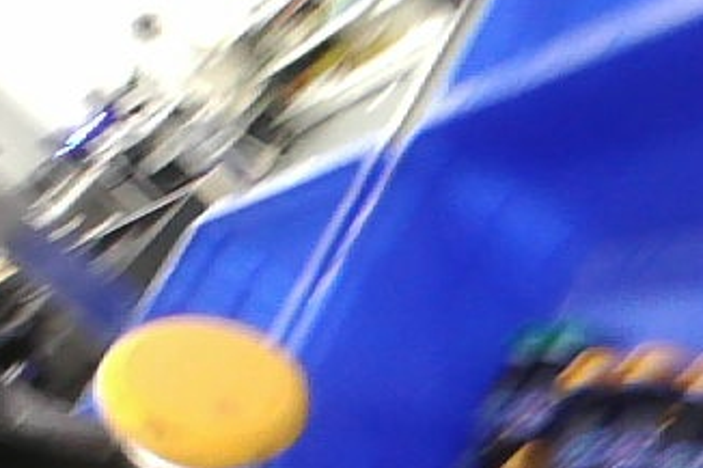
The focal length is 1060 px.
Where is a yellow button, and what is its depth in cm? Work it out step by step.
Location: (208, 395)
Edges: (95, 394), (307, 394)
Apparent size = 307 − 95 = 212 px
Physical size ≈ 3.8 cm
Depth = focal length × physical size / apparent size = 1060 × 3.8 / 212 = 19.0 cm
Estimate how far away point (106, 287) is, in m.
1.084
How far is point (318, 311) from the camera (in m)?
0.664
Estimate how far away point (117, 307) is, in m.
1.087
